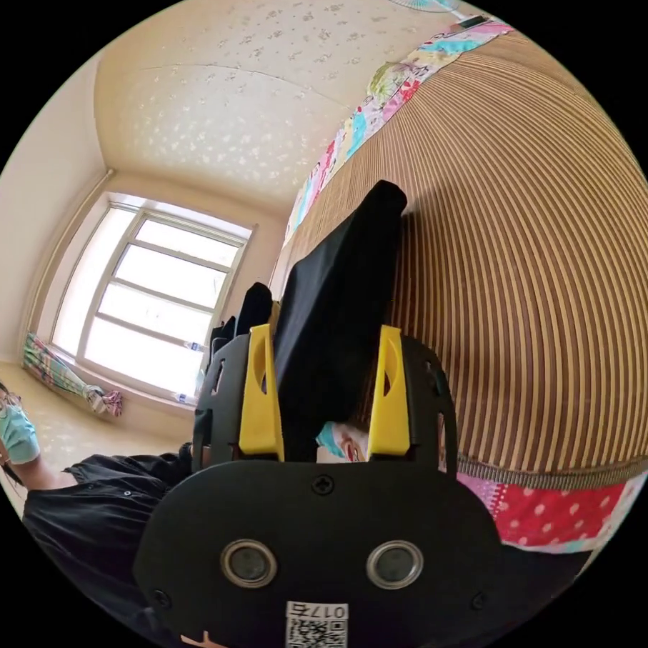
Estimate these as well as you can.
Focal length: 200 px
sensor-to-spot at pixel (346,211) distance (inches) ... 17.9
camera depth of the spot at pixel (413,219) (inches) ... 9.2
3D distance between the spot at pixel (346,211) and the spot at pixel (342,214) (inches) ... 0.7
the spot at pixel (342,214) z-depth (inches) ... 18.5
